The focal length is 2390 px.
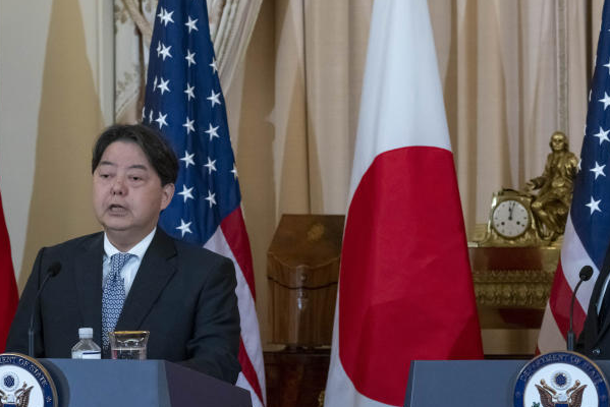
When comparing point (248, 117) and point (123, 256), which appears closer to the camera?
point (123, 256)

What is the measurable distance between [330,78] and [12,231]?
67.9 inches

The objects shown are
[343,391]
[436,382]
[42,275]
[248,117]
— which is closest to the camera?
[436,382]

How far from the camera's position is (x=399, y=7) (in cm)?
772

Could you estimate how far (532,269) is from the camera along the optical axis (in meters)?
9.24

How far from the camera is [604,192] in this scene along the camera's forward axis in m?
7.61

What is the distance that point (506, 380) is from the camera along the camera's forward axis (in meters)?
4.20

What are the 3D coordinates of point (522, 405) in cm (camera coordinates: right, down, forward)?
(37, 35, 410)

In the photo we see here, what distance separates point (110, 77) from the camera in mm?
10481

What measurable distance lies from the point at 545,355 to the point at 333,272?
5057 millimetres

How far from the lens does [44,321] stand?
536 cm

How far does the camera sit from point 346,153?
1055 cm

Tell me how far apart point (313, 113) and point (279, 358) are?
190cm

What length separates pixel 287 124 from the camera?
10.6m

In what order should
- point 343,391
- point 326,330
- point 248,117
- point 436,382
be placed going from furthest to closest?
point 248,117 → point 326,330 → point 343,391 → point 436,382

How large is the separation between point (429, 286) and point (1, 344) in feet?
4.77

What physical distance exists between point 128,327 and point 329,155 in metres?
5.45

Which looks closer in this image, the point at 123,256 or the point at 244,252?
the point at 123,256

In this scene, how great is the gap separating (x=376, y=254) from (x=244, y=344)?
69 cm

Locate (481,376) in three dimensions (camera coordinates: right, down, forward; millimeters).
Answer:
(313, 308, 4237)

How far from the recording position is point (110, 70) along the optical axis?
34.4 feet

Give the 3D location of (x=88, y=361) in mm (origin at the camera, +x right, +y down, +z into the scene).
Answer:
(-378, 276, 4157)

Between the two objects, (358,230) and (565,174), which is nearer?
(358,230)
